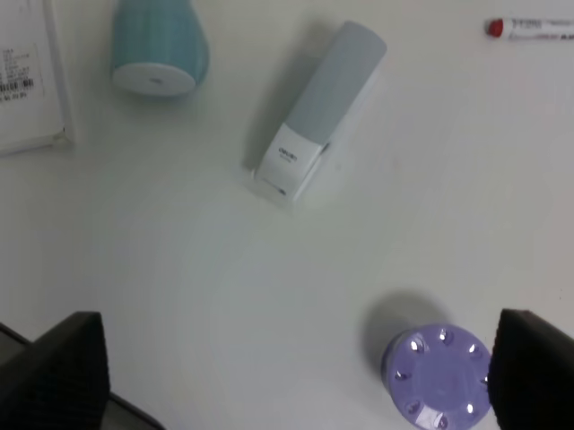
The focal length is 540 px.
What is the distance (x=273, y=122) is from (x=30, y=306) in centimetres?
24.3

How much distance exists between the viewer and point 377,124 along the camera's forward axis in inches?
18.19

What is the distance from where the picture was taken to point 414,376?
0.377 metres

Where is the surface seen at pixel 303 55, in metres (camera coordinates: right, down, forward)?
(0.016, -0.139, 0.464)

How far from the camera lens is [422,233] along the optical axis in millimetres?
450

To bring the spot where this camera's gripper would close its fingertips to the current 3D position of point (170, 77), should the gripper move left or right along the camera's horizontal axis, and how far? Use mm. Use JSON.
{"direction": "left", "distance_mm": 86}

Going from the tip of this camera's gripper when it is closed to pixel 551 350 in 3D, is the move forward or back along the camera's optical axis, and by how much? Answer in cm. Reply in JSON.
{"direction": "back", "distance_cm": 2.2}

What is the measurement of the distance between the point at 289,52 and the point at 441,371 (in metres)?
0.283

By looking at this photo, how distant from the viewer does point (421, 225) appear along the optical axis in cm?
45.1

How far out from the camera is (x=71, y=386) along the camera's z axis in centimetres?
10.3

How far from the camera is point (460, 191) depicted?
45.7cm

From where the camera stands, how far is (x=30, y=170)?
44.0cm

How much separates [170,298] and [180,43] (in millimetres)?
194

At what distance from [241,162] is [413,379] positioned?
215 mm

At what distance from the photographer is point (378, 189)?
454mm

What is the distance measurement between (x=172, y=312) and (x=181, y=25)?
0.216 m

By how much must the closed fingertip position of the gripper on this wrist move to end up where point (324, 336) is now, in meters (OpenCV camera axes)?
(0.027, 0.064, 0.314)

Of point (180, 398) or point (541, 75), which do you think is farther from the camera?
point (541, 75)

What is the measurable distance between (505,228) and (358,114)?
0.156 m

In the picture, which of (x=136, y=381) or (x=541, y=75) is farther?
(x=541, y=75)

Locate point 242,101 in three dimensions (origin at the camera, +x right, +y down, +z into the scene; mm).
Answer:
(-36, -99, 456)

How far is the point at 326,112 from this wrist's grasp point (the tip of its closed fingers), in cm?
28.4

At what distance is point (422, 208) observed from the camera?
45.3cm

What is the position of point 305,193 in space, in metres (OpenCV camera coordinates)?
(0.017, -0.020, 0.449)
